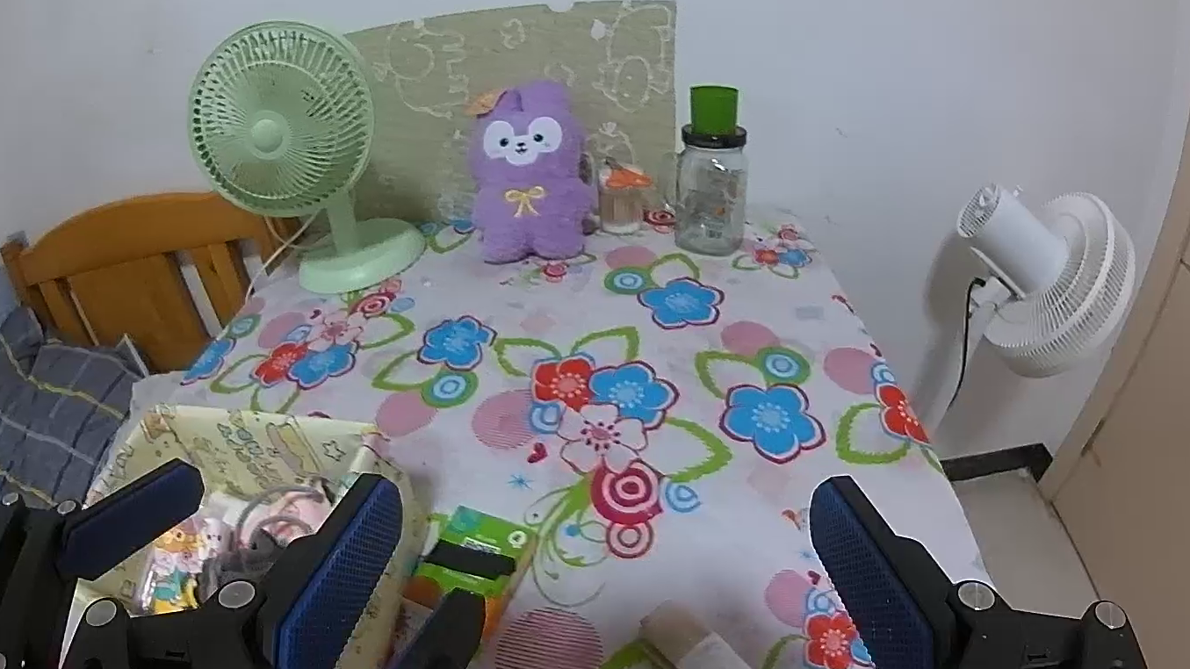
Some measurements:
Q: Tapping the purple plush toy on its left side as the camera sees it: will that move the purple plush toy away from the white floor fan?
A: no
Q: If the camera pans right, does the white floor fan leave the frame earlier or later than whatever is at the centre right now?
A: later
